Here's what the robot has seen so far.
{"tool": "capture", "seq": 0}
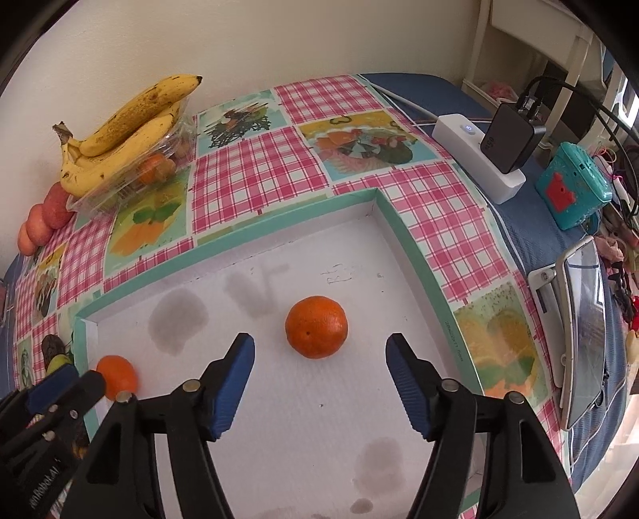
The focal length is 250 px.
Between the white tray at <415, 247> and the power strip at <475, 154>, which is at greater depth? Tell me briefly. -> The power strip is more distant.
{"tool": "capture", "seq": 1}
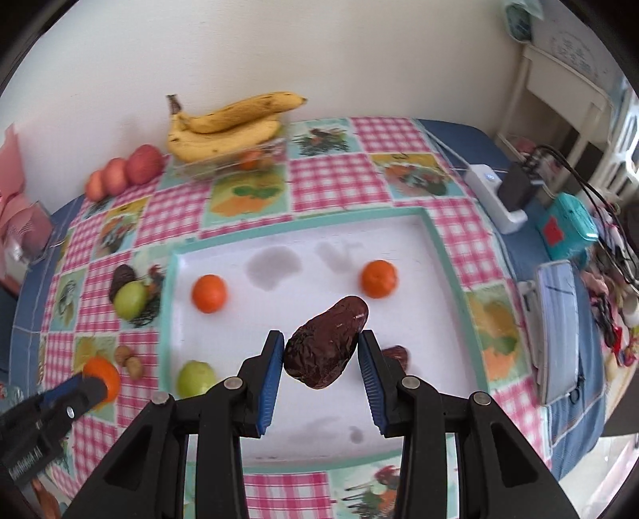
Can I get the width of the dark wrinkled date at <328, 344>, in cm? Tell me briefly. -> Approximately 2.8 centimeters.
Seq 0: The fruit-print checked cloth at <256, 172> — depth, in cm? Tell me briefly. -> About 20.7 centimeters from the camera.
